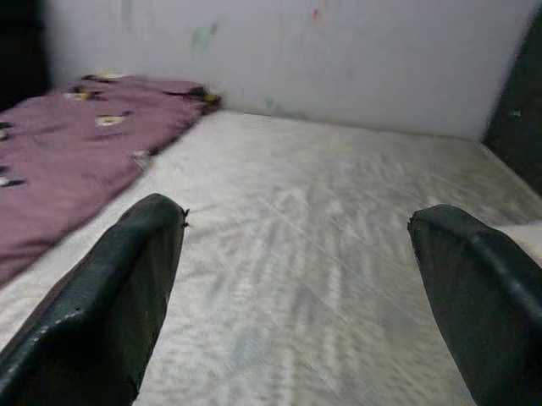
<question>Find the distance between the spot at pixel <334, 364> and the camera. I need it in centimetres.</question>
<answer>48 centimetres</answer>
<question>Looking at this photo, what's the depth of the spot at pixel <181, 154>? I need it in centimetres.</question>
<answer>103 centimetres</answer>
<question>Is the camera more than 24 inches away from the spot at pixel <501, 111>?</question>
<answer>yes</answer>
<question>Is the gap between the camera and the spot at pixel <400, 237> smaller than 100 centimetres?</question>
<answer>yes</answer>
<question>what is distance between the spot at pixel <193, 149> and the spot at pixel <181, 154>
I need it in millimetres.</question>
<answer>51 millimetres</answer>
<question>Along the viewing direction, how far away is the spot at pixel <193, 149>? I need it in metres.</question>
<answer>1.07 metres</answer>
